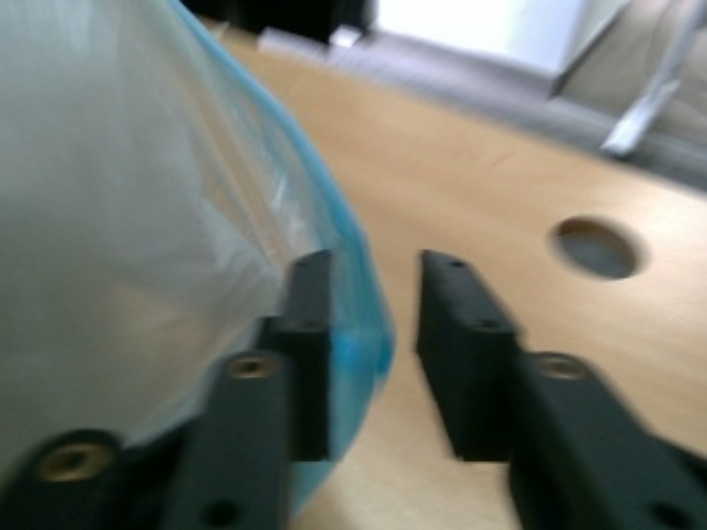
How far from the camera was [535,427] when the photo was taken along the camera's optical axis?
0.064 meters

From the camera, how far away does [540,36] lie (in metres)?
1.494

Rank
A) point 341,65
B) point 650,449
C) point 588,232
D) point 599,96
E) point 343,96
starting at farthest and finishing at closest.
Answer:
point 341,65, point 599,96, point 343,96, point 588,232, point 650,449

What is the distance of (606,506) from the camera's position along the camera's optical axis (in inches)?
1.87

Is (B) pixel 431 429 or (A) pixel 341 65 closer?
(B) pixel 431 429

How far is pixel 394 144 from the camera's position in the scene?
33.9cm

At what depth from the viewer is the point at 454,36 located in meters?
1.618

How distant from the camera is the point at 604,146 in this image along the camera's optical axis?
1.370m

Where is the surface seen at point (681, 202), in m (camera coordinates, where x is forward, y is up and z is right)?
(0.307, 0.039, 0.205)

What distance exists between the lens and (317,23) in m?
1.340

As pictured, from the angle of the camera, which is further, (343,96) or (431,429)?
(343,96)

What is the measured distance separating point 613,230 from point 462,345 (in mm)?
253

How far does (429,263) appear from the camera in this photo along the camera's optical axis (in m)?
0.102

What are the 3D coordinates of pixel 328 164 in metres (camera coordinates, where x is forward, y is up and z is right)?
(0.322, 0.067, -0.017)

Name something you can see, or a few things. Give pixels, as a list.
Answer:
- bag (354, 321)

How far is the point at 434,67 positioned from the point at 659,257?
62.90 inches

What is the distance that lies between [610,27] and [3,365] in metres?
2.223

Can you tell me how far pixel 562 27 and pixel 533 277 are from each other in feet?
4.857
